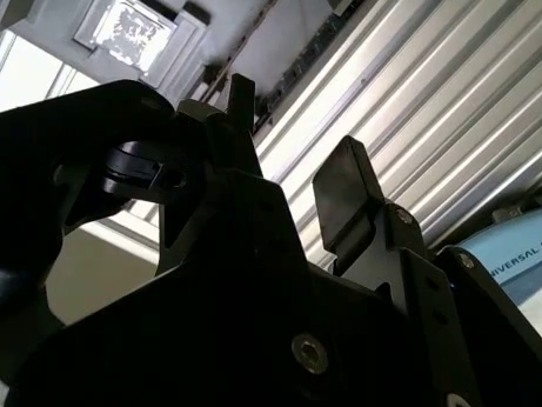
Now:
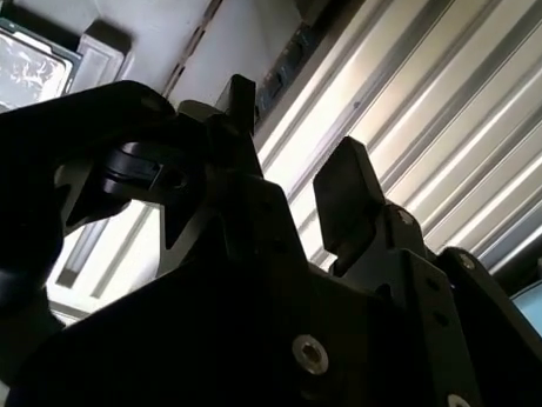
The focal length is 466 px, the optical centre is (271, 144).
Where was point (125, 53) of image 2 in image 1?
[206, 25]
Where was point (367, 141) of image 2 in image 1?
[370, 107]
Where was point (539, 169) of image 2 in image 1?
[496, 141]
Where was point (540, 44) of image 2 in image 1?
[498, 44]
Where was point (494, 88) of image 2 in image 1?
[464, 75]
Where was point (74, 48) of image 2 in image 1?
[172, 19]
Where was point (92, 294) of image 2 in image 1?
[146, 217]
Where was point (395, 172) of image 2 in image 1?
[388, 133]
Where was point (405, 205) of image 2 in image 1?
[394, 161]
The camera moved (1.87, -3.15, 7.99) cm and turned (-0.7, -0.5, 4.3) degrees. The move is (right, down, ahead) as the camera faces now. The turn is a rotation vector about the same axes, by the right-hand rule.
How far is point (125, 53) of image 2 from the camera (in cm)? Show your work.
Same point in image 1: (206, 25)
Lens distortion: small
Corrected for the turn = (206, 25) rotated by (0.7, 0.5, -4.3) degrees = (201, 24)
Shift in x = 201 − 125 = 76 px
Pixels from centre = 201 − 271 = -70 px
Depth = (focal length × move right − pixels from centre × move ahead) / shift = (466 × 1.87 − (-70) × 7.99) / 76 = (871.42 − (-559.3)) / 76 = 1430.72 / 76 = 18.8 cm
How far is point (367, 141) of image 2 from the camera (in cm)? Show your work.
Same point in image 1: (370, 107)
Lens distortion: small
Corrected for the turn = (370, 107) rotated by (0.7, 0.5, -4.3) degrees = (371, 94)
Shift in y = 94 − 141 = -47 px
Pixels from centre = 94 − 144 = -50 px
Depth = (focal length × move down − pixels from centre × move ahead) / shift = (466 × (-3.15) − (-50) × 7.99) / (-47) = (-1467.9 − (-399.5)) / (-47) = -1068.4 / (-47) = 22.7 cm
